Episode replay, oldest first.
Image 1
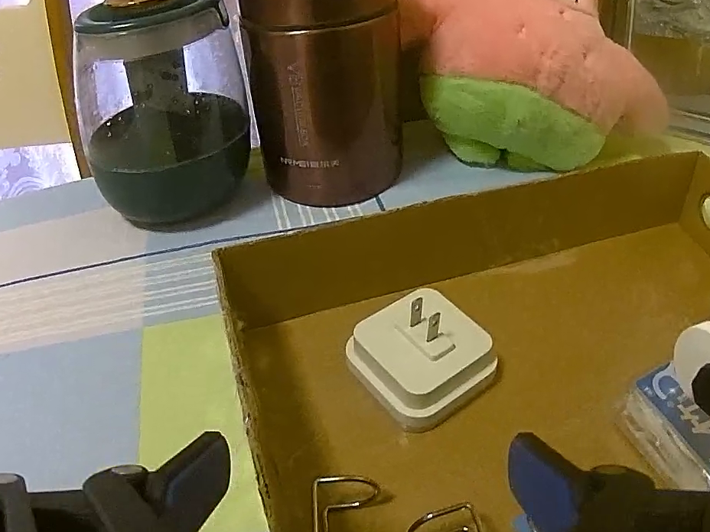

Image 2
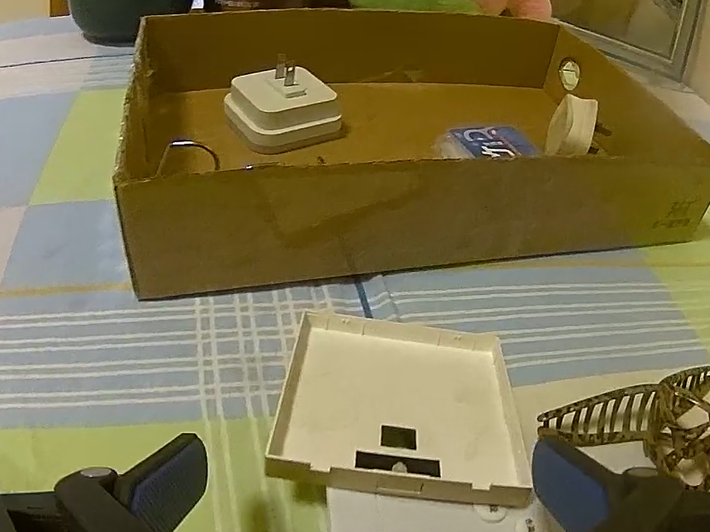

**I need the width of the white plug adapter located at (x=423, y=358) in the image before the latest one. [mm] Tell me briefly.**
Around 63 millimeters across.

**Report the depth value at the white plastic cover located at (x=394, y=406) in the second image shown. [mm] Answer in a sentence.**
The white plastic cover located at (x=394, y=406) in the second image shown sits about 207 millimeters away.

